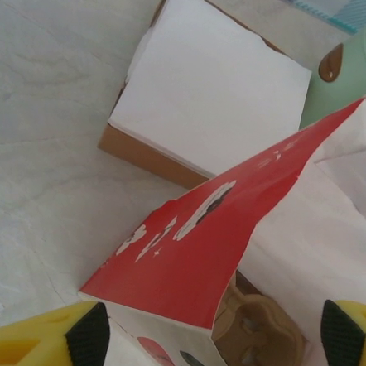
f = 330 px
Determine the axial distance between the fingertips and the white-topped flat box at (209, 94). 28.9 centimetres
